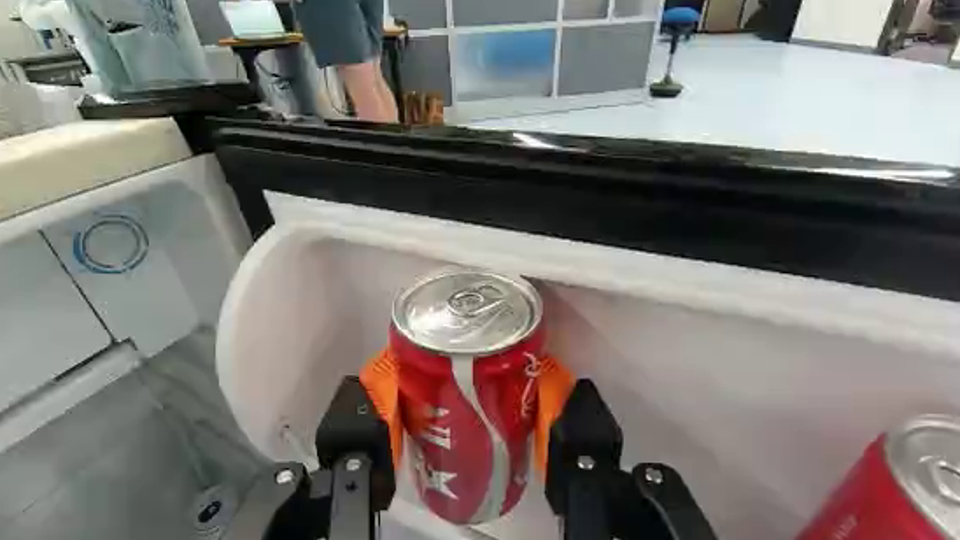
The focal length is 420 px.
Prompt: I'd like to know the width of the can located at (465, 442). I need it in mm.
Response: 47 millimeters

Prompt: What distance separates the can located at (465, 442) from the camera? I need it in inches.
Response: 5.6 inches

